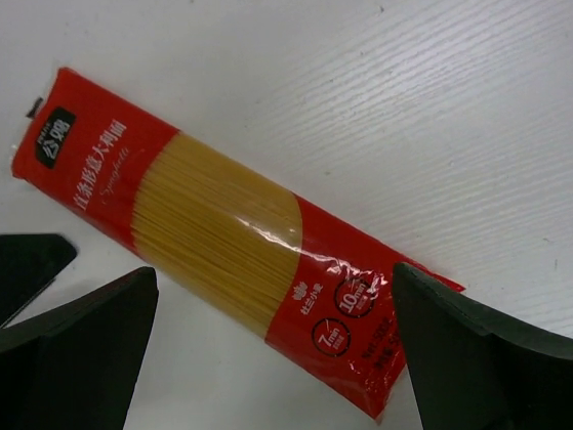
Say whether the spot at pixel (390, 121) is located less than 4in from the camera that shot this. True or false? false
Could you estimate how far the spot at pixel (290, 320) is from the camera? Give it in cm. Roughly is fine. around 22cm
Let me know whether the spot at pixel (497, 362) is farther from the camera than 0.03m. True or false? true
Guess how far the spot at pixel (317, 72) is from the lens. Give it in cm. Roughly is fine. around 24cm
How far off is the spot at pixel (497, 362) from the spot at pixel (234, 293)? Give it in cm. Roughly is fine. around 17cm
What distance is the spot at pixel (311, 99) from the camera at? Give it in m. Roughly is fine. around 0.24m
